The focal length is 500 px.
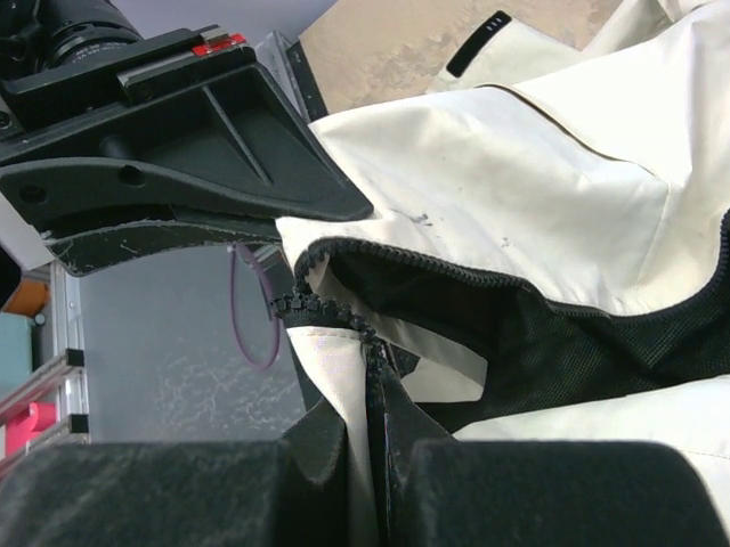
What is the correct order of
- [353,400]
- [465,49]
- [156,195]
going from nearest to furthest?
[353,400] < [156,195] < [465,49]

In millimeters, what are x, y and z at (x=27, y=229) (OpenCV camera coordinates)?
(-125, -16, 183)

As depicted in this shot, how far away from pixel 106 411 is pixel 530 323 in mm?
624

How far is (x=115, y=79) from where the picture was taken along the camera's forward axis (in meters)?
0.180

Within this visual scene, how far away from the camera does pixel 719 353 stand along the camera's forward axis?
318 millimetres

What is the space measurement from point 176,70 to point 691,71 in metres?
0.337

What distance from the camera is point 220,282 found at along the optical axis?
0.659 meters

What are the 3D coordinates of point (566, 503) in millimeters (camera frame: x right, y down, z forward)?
(14, 16, 33)

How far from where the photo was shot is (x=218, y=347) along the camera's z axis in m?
0.632

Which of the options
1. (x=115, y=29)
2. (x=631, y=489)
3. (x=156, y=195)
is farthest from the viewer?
(x=115, y=29)

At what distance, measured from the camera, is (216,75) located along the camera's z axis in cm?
18.7

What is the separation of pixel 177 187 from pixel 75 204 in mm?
39

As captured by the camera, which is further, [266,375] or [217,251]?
[217,251]

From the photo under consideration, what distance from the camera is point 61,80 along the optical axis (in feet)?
0.571

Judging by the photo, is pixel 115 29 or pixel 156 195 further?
pixel 115 29

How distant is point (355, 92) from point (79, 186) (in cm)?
50.1

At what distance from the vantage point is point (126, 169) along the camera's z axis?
0.167m

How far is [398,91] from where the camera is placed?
0.582 metres

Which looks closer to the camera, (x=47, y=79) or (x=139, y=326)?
(x=47, y=79)

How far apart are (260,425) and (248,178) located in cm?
44.8

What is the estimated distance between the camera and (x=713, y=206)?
1.056ft

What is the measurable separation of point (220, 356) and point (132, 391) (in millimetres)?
177

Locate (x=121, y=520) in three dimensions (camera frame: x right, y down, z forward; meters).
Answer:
(-0.016, 0.017, 0.033)
